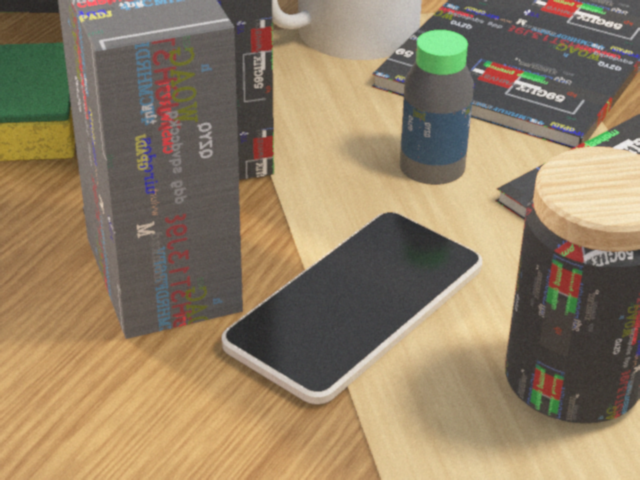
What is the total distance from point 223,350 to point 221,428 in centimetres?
5.7

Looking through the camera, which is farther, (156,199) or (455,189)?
(455,189)

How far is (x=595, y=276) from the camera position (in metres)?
0.608

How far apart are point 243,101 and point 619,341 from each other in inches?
11.22

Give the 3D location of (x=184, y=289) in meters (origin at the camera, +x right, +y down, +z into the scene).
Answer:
(-0.073, 0.027, 0.715)

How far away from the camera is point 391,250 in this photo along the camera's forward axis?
770 mm

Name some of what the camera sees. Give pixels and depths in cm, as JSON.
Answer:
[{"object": "jar", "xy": [579, 289], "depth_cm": 61.5}, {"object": "phone", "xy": [351, 306], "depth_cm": 73.1}]

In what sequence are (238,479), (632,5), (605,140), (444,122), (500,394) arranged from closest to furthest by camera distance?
1. (238,479)
2. (500,394)
3. (444,122)
4. (605,140)
5. (632,5)

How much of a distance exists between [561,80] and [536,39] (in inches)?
2.23

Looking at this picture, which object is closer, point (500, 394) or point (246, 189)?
point (500, 394)

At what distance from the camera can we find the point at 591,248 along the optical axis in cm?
60.3

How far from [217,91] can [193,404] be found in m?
0.163

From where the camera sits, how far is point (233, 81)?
647 millimetres

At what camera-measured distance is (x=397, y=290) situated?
2.434ft

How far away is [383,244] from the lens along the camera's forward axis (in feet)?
2.540

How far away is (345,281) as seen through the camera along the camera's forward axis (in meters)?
0.748

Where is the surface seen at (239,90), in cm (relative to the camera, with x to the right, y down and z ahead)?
(-4.8, -9.0, 79.5)

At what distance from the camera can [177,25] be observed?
628 mm
